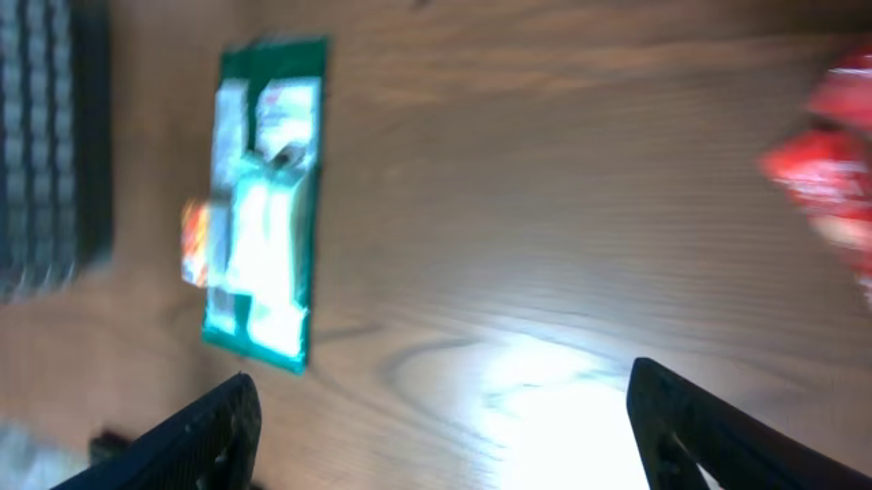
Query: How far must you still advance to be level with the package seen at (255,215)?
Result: I'd say 0.280 metres.
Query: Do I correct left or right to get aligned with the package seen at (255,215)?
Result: Left, that's it.
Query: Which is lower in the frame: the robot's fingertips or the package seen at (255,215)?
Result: The robot's fingertips are lower in the frame.
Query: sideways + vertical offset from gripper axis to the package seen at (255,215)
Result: It's 0.153 metres left and 0.064 metres down in the gripper's frame.
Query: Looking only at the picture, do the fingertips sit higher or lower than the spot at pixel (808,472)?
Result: The fingertips are higher in the picture.
